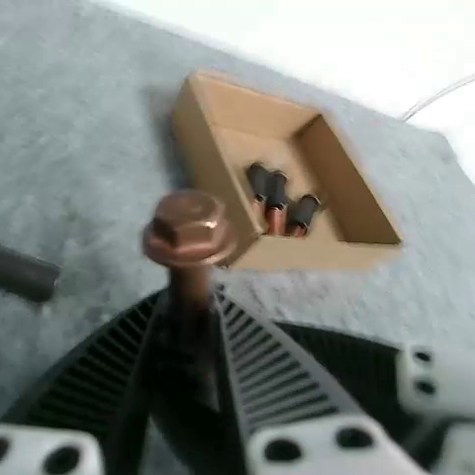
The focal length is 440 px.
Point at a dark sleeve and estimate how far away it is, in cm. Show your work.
Pixel: (12, 271)
Endpoints: (4, 289), (18, 252)
Size in the image = sqrt((18 - 4)^2 + (289 - 252)^2) = 40 px
Physical size ≈ 1.8 cm
Distance = focal length * physical size / size in the image = 440 * 1.8 / 40 = 19.8 cm
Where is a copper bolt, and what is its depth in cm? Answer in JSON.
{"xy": [188, 229], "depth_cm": 10.3}
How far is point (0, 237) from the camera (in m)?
0.23
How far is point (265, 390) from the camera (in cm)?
8.4
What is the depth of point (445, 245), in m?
0.45
